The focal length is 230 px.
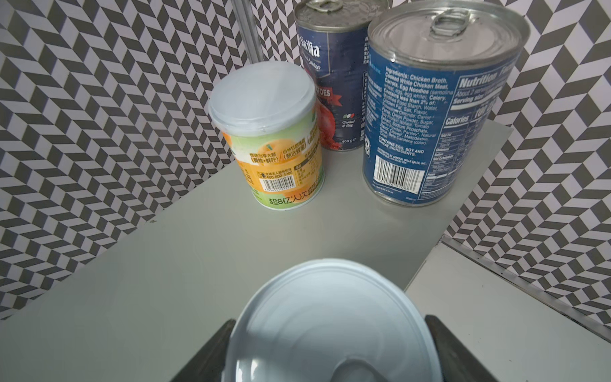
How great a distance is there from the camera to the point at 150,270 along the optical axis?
0.195m

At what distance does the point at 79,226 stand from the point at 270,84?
63.9 cm

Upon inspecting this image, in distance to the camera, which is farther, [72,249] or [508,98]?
[72,249]

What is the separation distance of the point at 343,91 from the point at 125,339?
0.242 metres

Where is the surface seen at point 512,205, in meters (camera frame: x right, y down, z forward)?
(0.384, 0.024, 0.383)

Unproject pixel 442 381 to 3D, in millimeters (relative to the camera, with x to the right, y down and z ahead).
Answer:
(43, 56, 63)

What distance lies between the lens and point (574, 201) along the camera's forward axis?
30.9 cm

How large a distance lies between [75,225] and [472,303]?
0.881 m

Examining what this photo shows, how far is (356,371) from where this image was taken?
72mm

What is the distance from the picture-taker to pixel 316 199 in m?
0.212

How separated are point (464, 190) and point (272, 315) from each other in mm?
194

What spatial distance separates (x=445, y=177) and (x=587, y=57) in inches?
10.38

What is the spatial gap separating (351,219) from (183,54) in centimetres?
57.9

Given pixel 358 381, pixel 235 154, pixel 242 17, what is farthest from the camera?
pixel 242 17

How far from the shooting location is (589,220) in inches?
12.05

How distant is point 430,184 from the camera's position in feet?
0.534

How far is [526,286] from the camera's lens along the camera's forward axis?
43.8 cm

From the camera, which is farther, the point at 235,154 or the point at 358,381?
the point at 235,154

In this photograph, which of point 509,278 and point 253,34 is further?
point 253,34

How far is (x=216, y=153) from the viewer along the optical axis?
73.1 cm

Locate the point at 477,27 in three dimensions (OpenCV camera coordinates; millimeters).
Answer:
(96, -86, 123)

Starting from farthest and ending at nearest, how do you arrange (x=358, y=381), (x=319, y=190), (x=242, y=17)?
(x=242, y=17) → (x=319, y=190) → (x=358, y=381)

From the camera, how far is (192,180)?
0.713m
